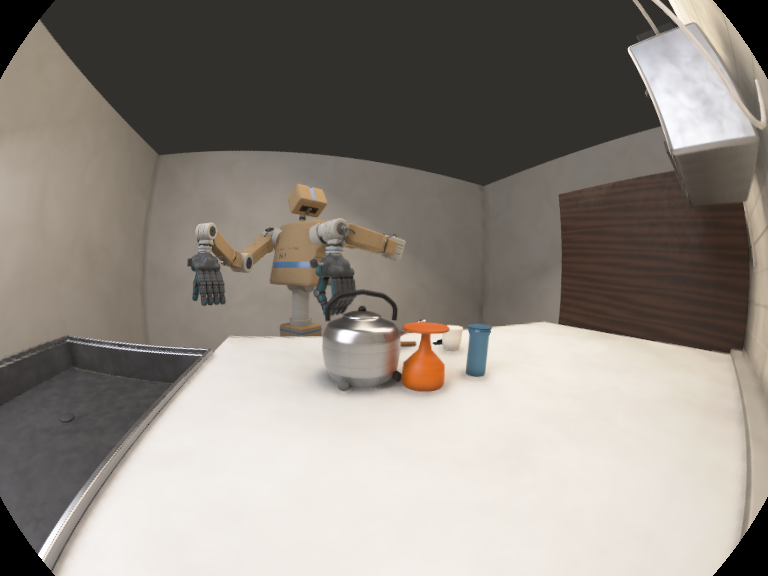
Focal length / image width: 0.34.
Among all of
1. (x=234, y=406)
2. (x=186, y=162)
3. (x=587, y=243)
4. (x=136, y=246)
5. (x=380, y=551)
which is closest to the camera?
(x=380, y=551)

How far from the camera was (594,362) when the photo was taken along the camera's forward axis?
0.726 m

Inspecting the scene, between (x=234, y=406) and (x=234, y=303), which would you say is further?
(x=234, y=303)

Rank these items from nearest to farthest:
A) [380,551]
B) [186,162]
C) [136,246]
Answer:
[380,551]
[136,246]
[186,162]

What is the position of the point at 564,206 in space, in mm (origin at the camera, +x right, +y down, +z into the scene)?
(1296, -585, 1522)

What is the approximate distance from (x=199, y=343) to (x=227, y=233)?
1.262 m

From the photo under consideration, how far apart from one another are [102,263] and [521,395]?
2.962m

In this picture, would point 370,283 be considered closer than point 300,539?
No

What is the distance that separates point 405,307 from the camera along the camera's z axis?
319.4 cm

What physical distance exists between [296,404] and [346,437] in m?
0.163

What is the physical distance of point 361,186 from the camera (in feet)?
9.629

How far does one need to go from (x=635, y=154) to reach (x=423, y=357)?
2.656 meters

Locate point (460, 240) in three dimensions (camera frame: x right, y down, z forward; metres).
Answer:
(1.034, -0.642, 3.423)

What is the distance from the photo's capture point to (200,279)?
2.672 feet

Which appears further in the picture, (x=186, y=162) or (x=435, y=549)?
(x=186, y=162)

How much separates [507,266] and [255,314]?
3.092 m

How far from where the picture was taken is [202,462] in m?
0.264

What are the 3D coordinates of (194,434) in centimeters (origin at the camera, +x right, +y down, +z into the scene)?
(-33.0, 25.5, 32.5)

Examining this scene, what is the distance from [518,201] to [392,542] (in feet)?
11.444

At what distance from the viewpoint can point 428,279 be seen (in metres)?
3.282

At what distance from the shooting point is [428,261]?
3271mm

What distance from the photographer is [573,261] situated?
1.482m

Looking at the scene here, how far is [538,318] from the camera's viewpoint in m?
2.650
